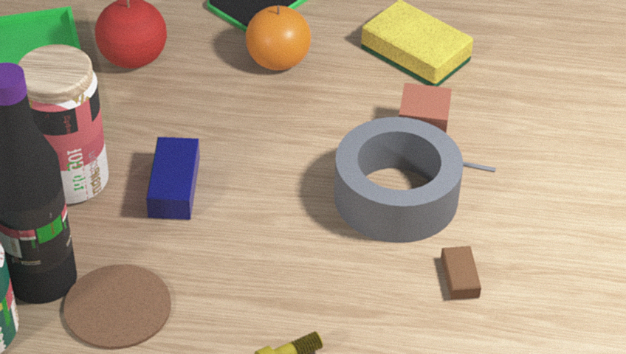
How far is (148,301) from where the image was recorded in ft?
3.670

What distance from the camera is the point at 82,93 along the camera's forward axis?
1.121 meters

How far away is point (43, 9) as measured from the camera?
1406 millimetres

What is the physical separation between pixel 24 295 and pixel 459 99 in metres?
0.476

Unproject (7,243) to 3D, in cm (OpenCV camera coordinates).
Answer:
(-25.0, 5.5, 107.2)

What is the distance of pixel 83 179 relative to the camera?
1.180 m

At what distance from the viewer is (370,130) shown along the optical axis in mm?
1211

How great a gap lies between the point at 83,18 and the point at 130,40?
0.125 meters

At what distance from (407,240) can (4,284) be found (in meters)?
0.356

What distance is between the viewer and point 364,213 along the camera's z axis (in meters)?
1.165

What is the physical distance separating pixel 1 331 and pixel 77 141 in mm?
184

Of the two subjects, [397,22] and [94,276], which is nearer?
[94,276]

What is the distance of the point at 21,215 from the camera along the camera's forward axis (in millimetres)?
1041

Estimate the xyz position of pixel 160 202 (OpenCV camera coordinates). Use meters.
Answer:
(-0.137, 0.023, 1.176)

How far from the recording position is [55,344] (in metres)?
1.089

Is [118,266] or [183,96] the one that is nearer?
[118,266]
